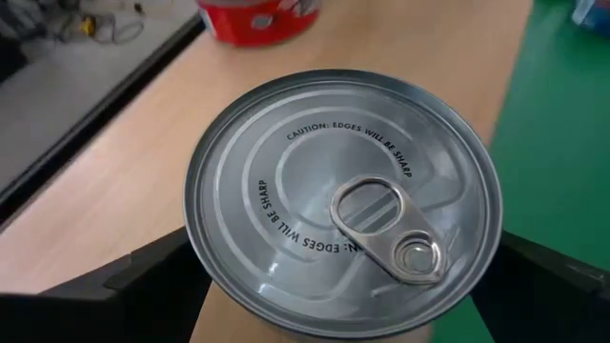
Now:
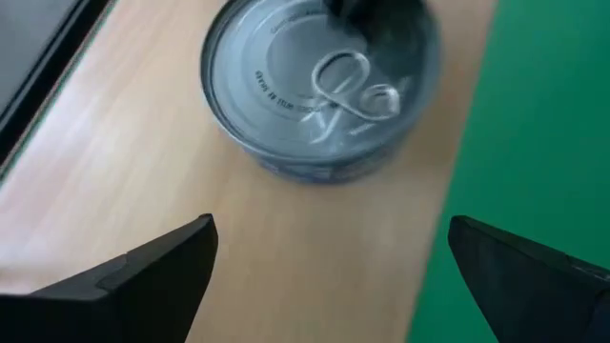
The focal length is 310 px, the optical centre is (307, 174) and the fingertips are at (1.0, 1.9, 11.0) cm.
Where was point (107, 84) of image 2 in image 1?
[128, 151]
